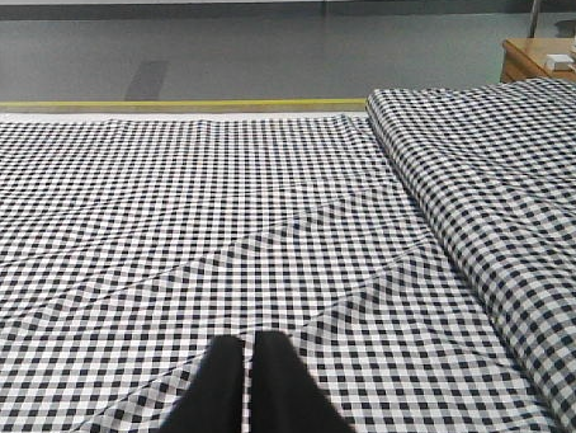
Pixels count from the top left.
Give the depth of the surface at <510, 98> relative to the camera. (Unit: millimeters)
1333 millimeters.
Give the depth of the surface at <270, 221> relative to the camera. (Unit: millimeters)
1043 millimeters.
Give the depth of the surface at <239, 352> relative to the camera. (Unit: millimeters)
106 millimeters.
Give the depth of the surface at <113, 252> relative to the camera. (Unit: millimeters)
957 millimeters.
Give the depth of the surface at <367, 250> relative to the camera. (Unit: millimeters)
967 millimeters.
